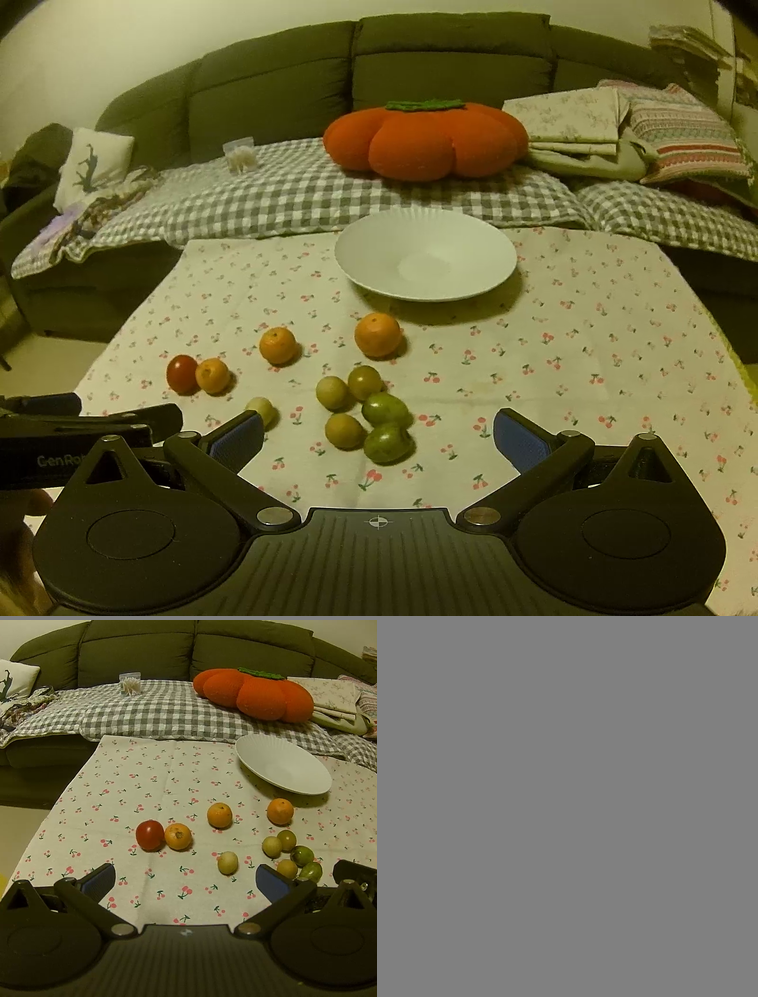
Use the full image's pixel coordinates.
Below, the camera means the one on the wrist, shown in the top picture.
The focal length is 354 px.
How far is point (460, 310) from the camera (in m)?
0.357
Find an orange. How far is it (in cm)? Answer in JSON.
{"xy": [378, 334], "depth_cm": 30.6}
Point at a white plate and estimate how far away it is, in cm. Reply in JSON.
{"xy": [493, 280], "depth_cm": 35.0}
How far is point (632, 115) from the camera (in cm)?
50.0
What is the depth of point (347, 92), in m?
0.865
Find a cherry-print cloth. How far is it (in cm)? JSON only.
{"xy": [593, 332], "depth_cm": 31.6}
